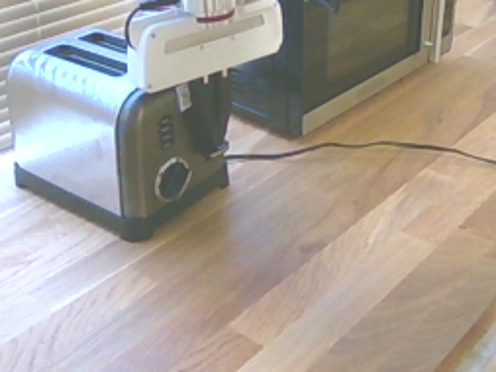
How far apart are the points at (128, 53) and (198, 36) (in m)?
0.08
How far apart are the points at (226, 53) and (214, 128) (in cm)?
9.2
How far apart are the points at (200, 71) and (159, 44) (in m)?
0.07
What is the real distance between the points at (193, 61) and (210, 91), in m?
0.05
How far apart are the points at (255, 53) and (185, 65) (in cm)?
10.1
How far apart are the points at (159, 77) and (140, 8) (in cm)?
7.6
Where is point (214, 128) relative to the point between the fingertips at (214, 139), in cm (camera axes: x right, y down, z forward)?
0.2, -1.4, -2.0
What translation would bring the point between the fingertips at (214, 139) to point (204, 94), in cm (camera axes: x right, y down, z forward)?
-0.7, -5.3, -4.6
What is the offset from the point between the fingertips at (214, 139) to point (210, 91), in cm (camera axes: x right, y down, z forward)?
-0.1, -5.7, -4.2
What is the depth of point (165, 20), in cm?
83.8
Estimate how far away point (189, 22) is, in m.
0.86
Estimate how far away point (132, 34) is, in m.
0.83
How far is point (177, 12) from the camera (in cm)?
85.9
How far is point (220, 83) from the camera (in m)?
0.92
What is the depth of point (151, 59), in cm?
83.8
